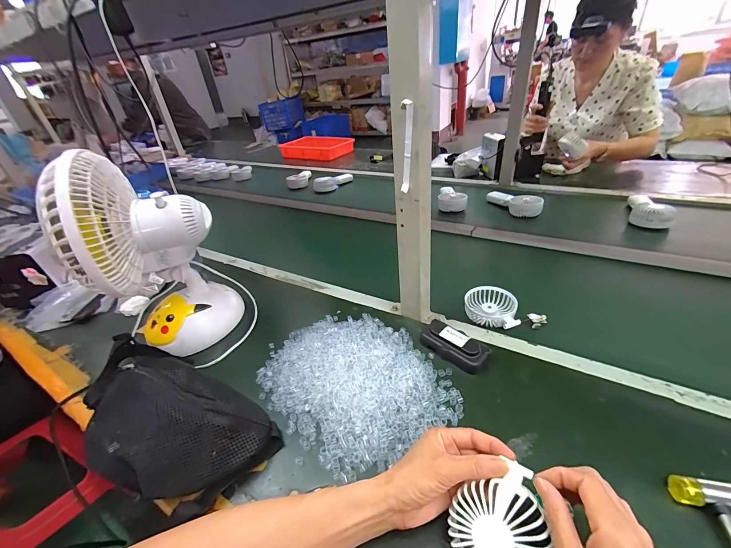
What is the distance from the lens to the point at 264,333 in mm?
695

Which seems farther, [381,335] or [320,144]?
[320,144]

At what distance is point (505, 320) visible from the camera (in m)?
0.56

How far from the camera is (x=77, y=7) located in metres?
0.68

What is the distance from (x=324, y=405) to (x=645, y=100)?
1400 mm

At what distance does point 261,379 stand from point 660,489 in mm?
501

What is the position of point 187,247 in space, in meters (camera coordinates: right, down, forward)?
(-0.290, -0.043, 0.527)

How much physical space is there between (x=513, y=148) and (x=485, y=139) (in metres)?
0.16

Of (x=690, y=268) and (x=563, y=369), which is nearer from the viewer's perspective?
(x=563, y=369)

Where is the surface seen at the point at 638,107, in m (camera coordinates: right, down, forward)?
(0.925, -0.563, 1.097)

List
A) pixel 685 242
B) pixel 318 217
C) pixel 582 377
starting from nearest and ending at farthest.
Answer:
pixel 582 377
pixel 685 242
pixel 318 217

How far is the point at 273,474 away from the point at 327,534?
0.12m

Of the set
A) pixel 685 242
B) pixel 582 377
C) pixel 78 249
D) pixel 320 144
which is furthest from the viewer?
pixel 320 144

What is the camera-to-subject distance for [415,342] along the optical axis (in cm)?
53.1

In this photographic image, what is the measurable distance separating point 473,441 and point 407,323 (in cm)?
25.2

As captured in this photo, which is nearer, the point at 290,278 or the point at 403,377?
the point at 403,377

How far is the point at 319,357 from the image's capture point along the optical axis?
0.51m

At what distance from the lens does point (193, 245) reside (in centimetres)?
53.1

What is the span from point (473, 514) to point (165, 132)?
2.30 meters

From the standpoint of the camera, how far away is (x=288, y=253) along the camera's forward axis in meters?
1.14

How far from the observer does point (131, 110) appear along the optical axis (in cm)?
185.6

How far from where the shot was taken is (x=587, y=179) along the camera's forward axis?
1110 millimetres

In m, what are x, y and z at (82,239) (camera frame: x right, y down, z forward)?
(-0.352, -0.043, 0.404)
